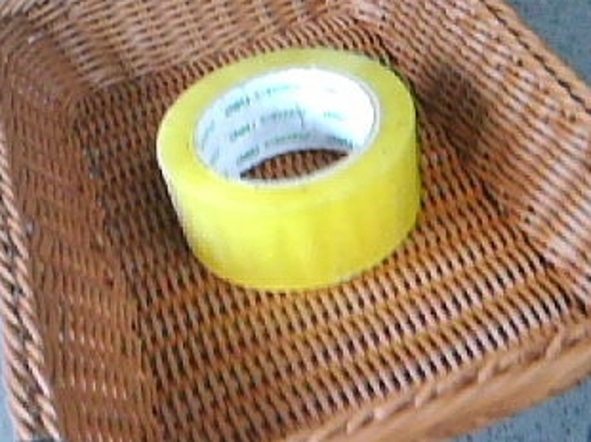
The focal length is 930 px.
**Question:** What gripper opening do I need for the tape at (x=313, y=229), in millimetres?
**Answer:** 104mm.

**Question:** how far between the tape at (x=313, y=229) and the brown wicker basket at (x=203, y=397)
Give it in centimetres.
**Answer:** 7.8cm.

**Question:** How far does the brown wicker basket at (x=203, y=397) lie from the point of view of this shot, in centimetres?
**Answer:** 36.2cm.

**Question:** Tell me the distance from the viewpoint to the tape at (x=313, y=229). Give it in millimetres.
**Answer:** 369mm.

